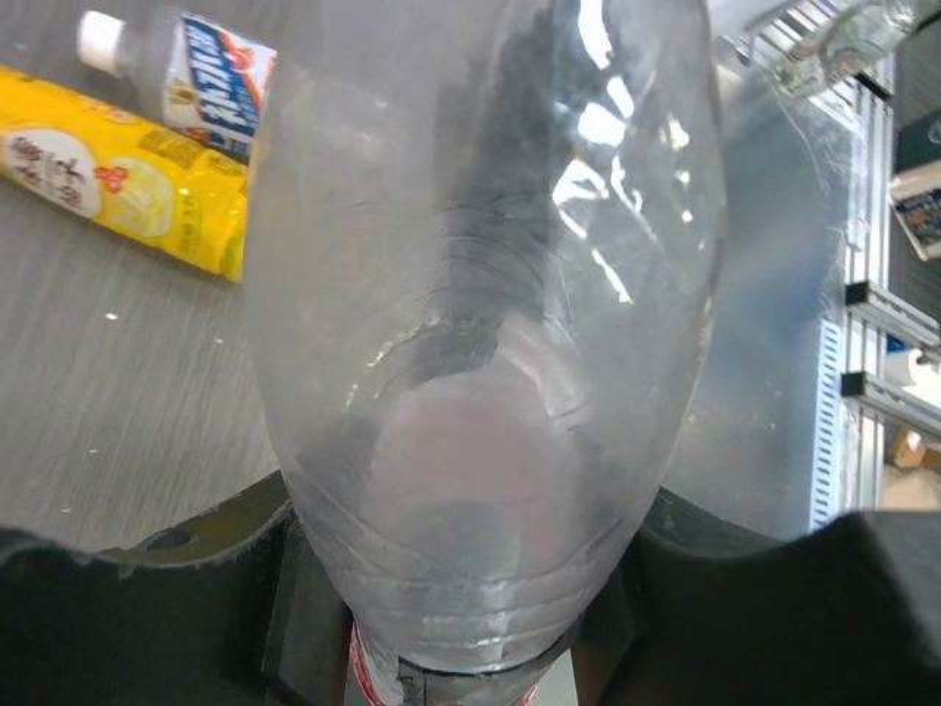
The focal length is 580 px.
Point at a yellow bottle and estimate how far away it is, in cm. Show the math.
Pixel: (109, 165)
Edge pixels: (98, 222), (142, 119)
Apparent span = sqrt((142 - 98)**2 + (222 - 119)**2) = 112 px
Actual span ~ 6.2 cm
Distance from the camera = focal length * actual span / apparent span = 580 * 6.2 / 112 = 32.1 cm
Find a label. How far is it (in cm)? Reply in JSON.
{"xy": [216, 74], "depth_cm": 32.9}
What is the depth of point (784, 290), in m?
0.640
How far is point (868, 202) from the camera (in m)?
0.747
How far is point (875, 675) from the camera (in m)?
0.035
